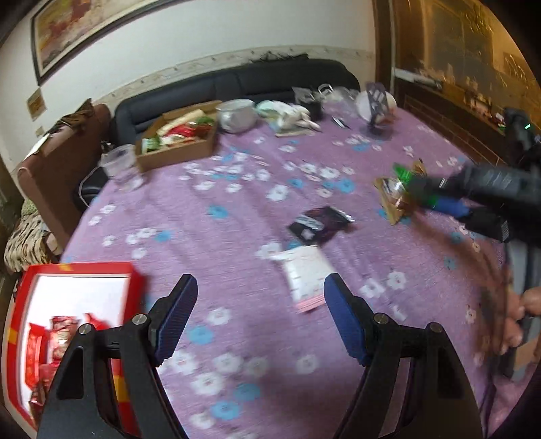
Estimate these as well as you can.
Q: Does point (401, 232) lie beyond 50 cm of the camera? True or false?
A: False
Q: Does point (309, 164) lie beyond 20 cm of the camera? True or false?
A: True
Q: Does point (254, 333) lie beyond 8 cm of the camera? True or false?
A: True
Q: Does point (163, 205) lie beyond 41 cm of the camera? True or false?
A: False
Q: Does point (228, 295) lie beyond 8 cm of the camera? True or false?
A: True
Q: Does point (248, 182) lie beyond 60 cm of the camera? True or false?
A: False
